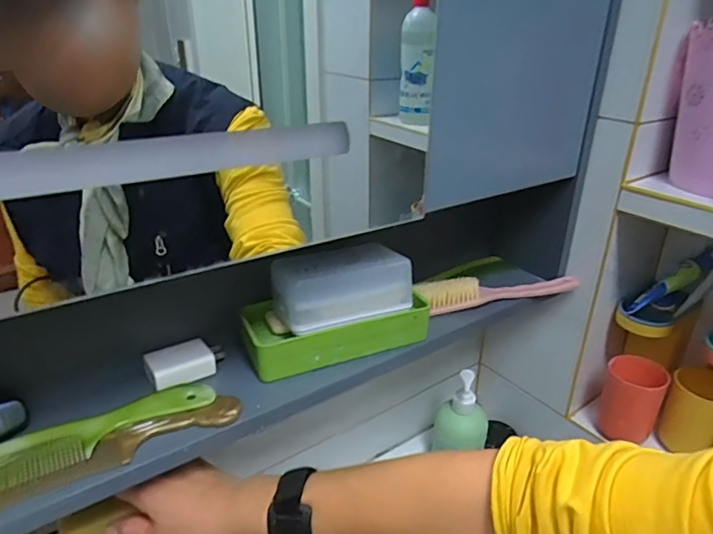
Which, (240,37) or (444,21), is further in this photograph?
(240,37)

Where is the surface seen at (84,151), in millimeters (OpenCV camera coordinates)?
(-154, -65, 299)

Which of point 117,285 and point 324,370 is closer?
point 324,370

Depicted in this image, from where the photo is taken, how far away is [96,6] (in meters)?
0.586

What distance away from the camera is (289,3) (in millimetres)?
1255

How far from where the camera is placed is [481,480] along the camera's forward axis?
344 millimetres

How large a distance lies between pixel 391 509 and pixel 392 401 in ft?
1.264

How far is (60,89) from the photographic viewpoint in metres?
0.601

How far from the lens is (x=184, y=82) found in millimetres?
693

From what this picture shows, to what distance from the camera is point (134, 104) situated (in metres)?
0.657

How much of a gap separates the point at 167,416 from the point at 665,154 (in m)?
0.600

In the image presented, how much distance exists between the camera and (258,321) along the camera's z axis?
514 millimetres

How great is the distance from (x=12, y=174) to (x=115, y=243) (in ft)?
1.383

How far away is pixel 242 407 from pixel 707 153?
1.681 feet

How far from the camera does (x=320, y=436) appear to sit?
0.662 m

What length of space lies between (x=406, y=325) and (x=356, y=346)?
0.055 meters

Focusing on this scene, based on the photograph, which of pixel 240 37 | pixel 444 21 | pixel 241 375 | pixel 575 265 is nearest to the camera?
pixel 241 375

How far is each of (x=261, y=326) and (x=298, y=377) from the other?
0.231 feet

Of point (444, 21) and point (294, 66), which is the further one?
point (294, 66)

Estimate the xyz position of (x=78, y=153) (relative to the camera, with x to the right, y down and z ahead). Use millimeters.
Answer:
(-156, -64, 297)

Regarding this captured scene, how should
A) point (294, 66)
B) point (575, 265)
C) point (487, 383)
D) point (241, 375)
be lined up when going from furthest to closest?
point (294, 66)
point (487, 383)
point (575, 265)
point (241, 375)

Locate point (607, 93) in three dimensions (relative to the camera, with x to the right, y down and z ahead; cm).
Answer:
(48.6, -33.6, 99.6)

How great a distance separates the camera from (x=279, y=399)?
451 mm
